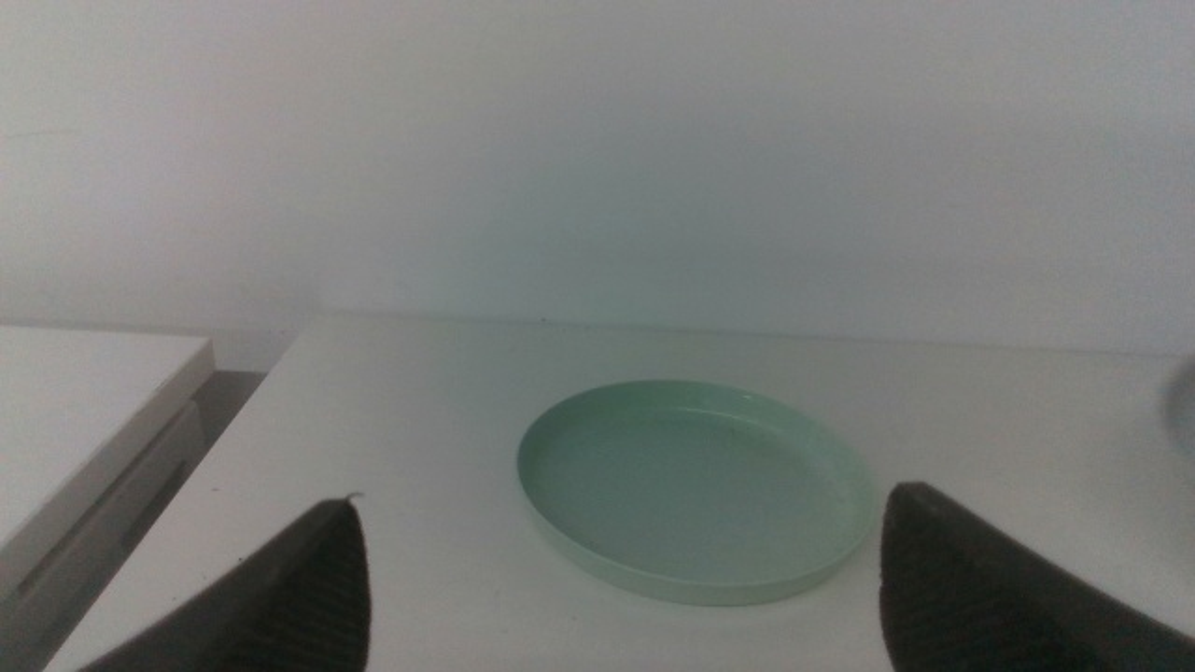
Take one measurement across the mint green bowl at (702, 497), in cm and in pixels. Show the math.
Actual size ≈ 18.8 cm
Edges: (527, 492), (874, 492)
Apparent size = 874 − 527 = 347 px
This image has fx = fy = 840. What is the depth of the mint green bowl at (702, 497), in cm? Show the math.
Distance = focal length × actual size ÷ apparent size = 840 × 18.8 ÷ 347 = 45.5 cm
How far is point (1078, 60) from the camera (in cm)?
57.4
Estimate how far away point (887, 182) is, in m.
0.610
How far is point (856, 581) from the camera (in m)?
0.407
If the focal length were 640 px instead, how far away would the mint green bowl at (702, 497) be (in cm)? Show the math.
Distance = focal length × actual size ÷ apparent size = 640 × 18.8 ÷ 347 = 34.7 cm
